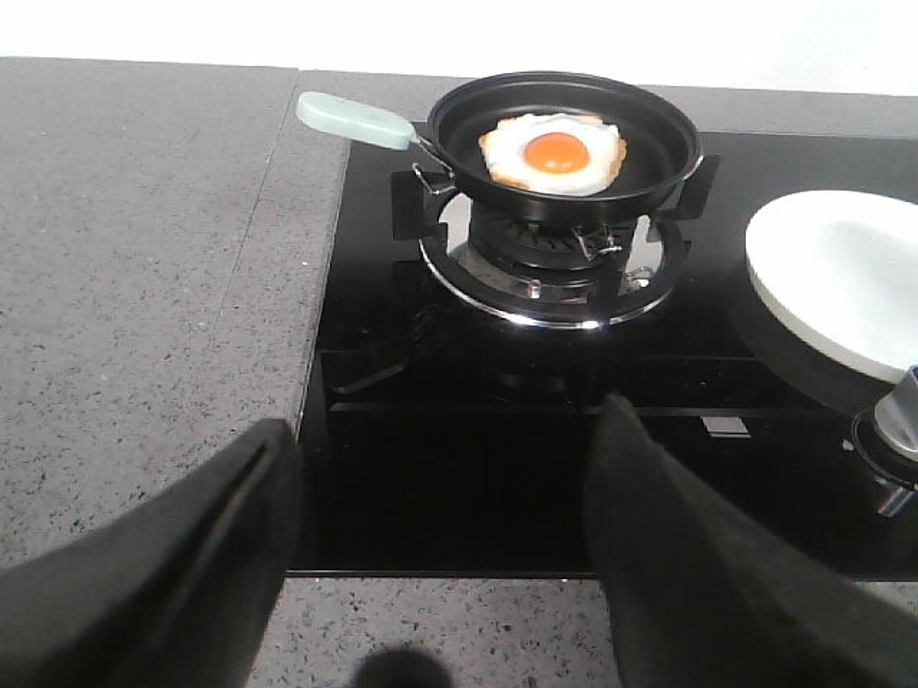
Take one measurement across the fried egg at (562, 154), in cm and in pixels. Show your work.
Actual size ≈ 8.8 cm
Endpoints: (484, 154), (624, 154)
Size in pixels = 624 − 484 = 140 px
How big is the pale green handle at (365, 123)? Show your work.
Actual size ≈ 6.7 cm
Endpoints: (296, 104), (417, 138)
Size in pixels = √((417 − 296)² + (138 − 104)²) = 126 px
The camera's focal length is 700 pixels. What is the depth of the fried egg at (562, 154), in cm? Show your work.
Distance from the camera = focal length × actual size / size in pixels = 700 × 8.8 / 140 = 44.0 cm
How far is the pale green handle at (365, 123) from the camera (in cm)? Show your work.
Distance from the camera = focal length × actual size / size in pixels = 700 × 6.7 / 126 = 37.2 cm
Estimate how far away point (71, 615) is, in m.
0.064
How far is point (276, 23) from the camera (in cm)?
66.1
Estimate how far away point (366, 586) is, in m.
0.305
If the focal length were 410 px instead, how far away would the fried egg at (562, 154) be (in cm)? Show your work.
Distance from the camera = focal length × actual size / size in pixels = 410 × 8.8 / 140 = 25.8 cm
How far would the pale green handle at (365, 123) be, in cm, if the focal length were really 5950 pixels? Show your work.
Distance from the camera = focal length × actual size / size in pixels = 5950 × 6.7 / 126 = 316.4 cm
